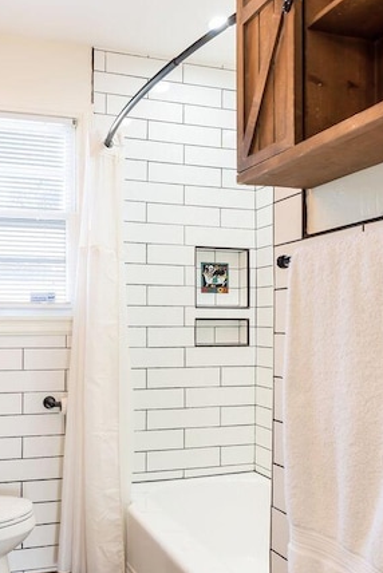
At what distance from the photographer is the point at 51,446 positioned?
8.95 feet

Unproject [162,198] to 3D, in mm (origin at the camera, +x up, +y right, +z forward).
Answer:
(435, -157, 2936)

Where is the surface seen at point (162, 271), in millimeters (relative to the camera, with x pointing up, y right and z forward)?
(71, -156, 2913)

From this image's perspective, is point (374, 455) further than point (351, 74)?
No

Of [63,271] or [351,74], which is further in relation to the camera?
[63,271]

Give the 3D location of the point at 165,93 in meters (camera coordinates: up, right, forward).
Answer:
(0.97, -0.15, 2.99)

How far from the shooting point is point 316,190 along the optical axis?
1.34 metres

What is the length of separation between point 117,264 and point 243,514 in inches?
53.9

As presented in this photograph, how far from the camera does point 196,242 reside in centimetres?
300

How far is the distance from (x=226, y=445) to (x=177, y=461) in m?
0.29

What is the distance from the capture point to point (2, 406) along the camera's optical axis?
2.63 metres

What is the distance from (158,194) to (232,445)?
4.45 feet

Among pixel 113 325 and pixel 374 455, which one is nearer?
pixel 374 455

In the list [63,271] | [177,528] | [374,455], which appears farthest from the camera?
[63,271]

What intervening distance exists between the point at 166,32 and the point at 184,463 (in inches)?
83.0

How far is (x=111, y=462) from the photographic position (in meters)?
2.50

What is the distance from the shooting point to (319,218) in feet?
4.37

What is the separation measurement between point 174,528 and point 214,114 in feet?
6.73

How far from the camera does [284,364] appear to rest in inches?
49.2

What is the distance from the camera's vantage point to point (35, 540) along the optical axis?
2.66 meters

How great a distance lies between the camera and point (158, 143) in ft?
9.66

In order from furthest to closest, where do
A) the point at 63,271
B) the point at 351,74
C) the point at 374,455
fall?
the point at 63,271 → the point at 351,74 → the point at 374,455

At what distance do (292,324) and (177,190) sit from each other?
6.11 ft
